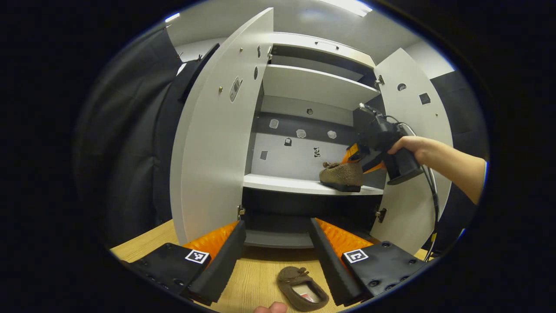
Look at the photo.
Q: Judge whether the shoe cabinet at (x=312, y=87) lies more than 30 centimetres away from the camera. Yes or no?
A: yes
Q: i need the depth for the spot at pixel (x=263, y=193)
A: about 58.8 centimetres
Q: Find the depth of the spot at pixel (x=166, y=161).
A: about 67.5 centimetres
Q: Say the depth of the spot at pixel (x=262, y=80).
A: about 50.6 centimetres
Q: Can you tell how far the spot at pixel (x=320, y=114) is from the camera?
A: about 64.5 centimetres
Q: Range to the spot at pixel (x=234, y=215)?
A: about 27.6 centimetres
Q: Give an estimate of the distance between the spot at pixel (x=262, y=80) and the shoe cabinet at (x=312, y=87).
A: about 21.9 centimetres
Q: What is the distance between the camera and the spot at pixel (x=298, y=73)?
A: about 42.7 centimetres
